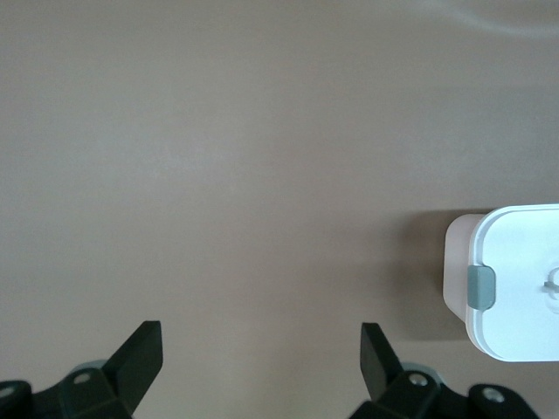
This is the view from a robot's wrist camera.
the point at column 414, row 270 camera depth ... 26 in
can see the table ... 1
est. distance the point at column 162, row 161 to the point at column 44, row 336 ... 16 in
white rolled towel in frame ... 0
